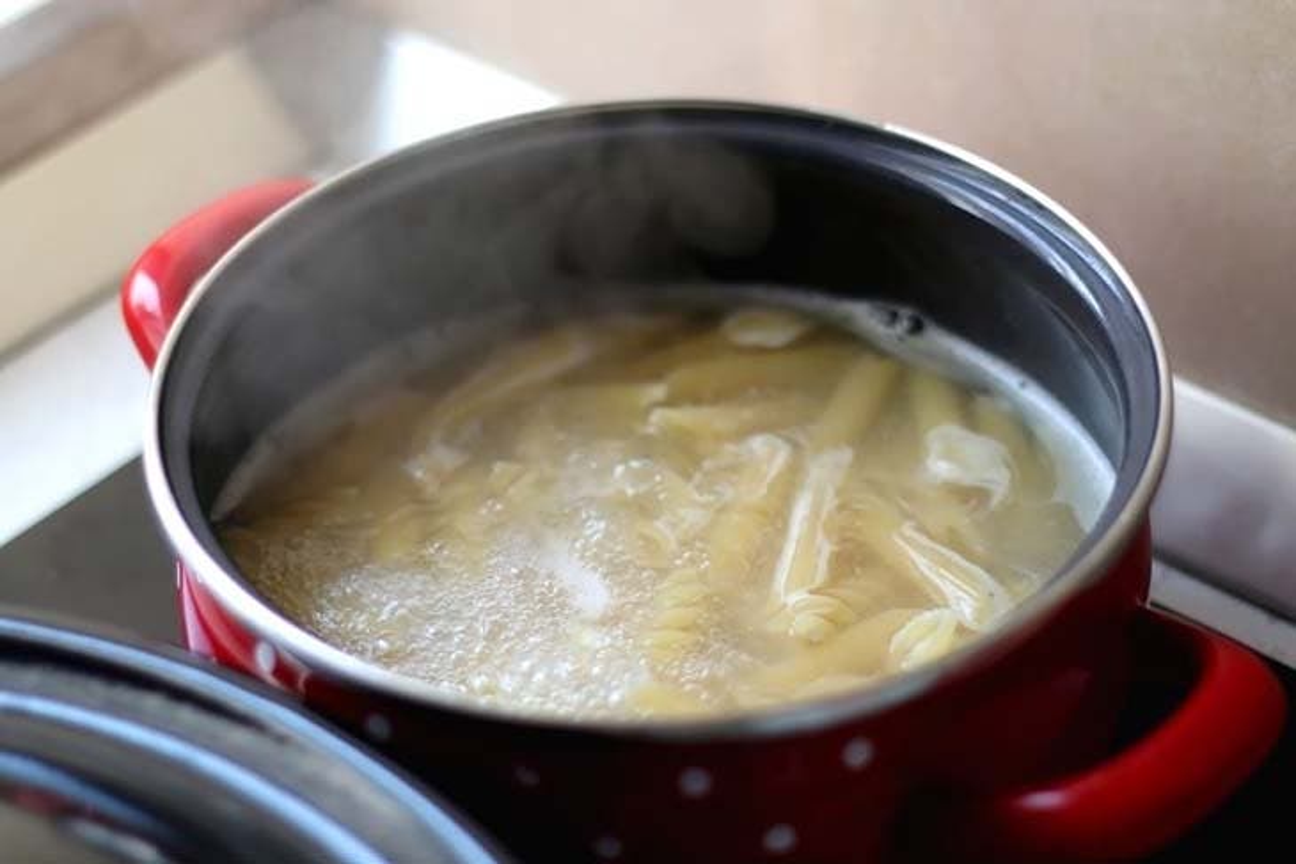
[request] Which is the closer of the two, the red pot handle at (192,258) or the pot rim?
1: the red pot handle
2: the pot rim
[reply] 2
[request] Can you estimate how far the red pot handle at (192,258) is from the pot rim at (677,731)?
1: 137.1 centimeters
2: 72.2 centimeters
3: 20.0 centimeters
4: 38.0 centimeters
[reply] 3
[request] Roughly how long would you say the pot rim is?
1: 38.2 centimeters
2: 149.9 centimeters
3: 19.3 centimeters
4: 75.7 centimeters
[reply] 3
